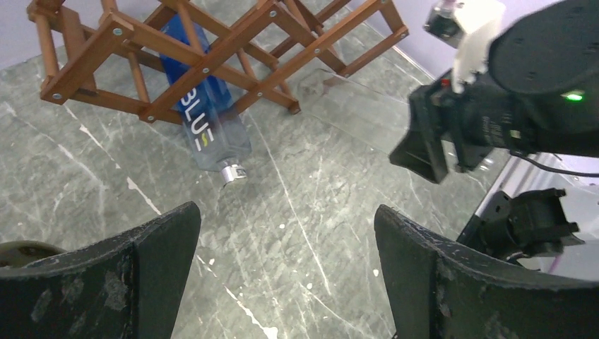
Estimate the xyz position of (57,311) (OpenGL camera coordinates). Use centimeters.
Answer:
(-4.9, -2.8, -6.1)

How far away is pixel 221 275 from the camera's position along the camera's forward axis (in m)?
0.417

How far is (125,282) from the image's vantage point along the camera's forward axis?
0.277ft

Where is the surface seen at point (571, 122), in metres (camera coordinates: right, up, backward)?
(0.169, 0.030, -0.187)

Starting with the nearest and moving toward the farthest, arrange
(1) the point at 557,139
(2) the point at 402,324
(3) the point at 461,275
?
1. (3) the point at 461,275
2. (2) the point at 402,324
3. (1) the point at 557,139

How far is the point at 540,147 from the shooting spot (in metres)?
0.235

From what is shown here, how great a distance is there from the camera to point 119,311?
82mm

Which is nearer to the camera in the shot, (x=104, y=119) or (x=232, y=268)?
(x=232, y=268)

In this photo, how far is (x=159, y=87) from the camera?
1.677 ft

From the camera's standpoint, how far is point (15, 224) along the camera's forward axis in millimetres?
390

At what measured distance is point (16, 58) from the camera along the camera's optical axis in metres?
0.480

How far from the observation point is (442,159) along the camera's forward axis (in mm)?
300

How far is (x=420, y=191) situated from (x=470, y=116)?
0.296 metres

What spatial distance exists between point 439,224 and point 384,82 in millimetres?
308

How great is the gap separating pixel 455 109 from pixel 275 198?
11.56 inches

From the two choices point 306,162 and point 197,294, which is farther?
point 306,162

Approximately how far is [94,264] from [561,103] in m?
0.230
